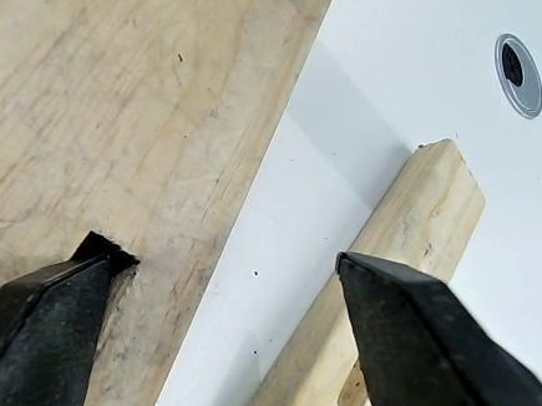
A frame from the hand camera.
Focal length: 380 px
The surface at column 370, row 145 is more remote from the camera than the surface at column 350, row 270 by 4 in.
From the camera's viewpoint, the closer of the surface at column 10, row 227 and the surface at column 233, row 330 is the surface at column 10, row 227.
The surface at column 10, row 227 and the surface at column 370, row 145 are 6 in apart.
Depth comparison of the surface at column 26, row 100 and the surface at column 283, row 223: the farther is the surface at column 283, row 223.
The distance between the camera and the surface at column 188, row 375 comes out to 5 in.
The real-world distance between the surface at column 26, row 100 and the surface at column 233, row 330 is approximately 4 in.
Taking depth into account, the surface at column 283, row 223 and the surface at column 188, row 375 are 3 in apart.
